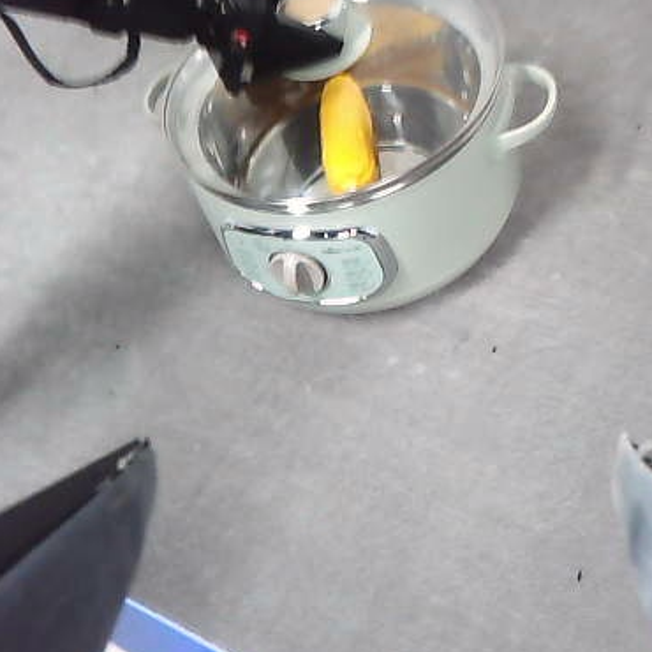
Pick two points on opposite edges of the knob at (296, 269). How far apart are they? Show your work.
Actual size ~ 3.8 cm
Edges: (279, 252), (317, 291)
Apparent size = sqrt((317 - 279)**2 + (291 - 252)**2) = 54 px
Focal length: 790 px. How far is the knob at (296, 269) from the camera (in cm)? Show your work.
Depth = focal length * actual size / apparent size = 790 * 3.8 / 54 = 55.6 cm
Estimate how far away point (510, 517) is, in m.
0.497
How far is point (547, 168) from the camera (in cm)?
64.6
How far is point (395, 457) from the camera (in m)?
0.534
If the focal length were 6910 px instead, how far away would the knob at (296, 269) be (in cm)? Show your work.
Depth = focal length * actual size / apparent size = 6910 * 3.8 / 54 = 486.3 cm
